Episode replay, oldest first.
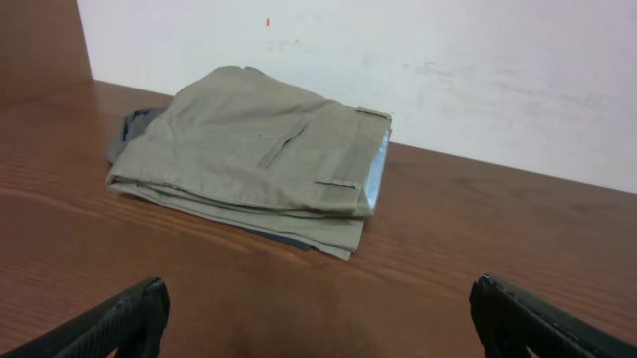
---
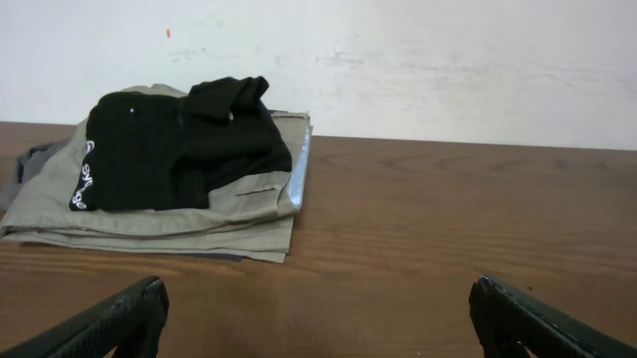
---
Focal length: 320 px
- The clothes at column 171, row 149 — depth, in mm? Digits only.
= 334
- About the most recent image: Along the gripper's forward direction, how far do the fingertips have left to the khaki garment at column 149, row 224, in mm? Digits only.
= 189
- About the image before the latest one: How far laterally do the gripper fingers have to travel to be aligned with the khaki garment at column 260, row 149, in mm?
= left 71
